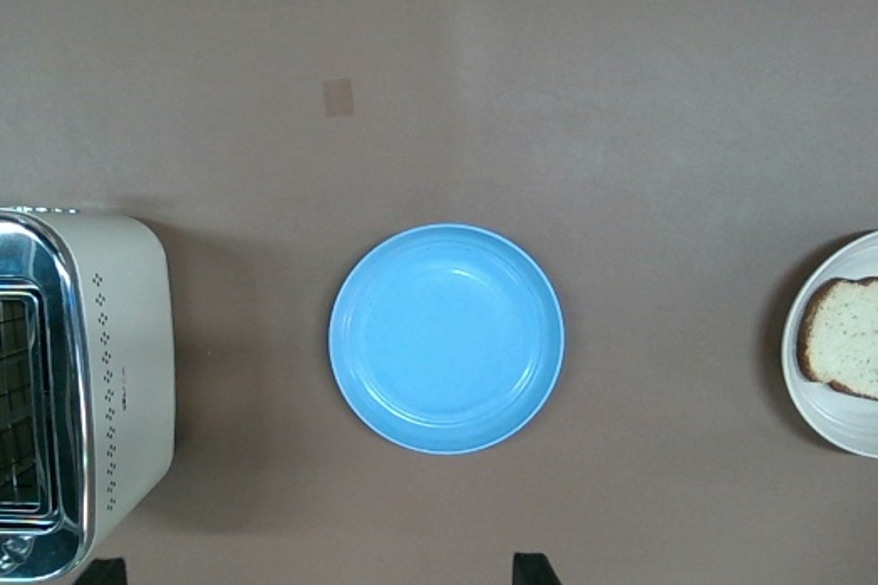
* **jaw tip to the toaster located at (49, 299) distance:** 31 centimetres
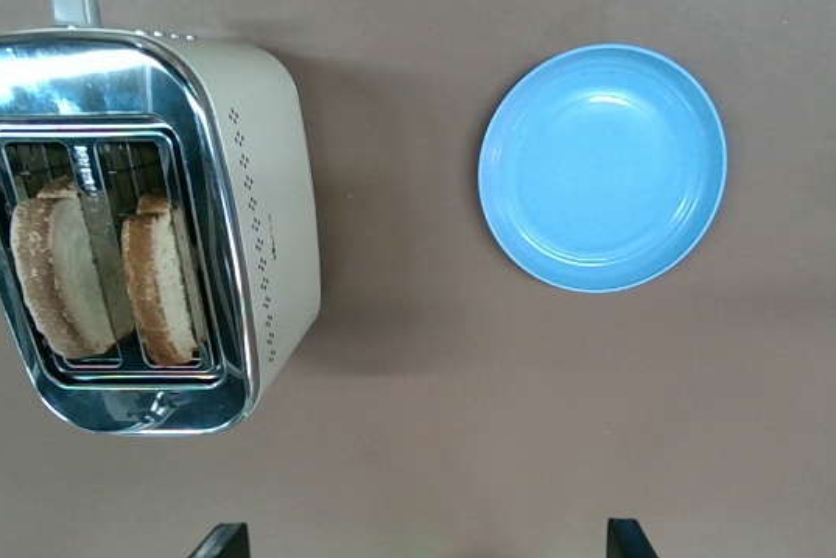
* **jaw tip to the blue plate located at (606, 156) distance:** 40 centimetres
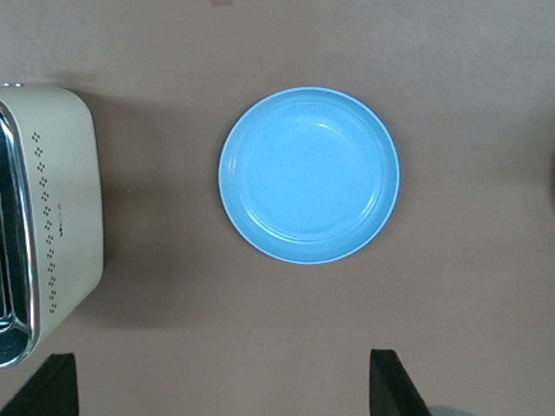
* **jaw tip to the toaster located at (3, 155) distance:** 31 centimetres
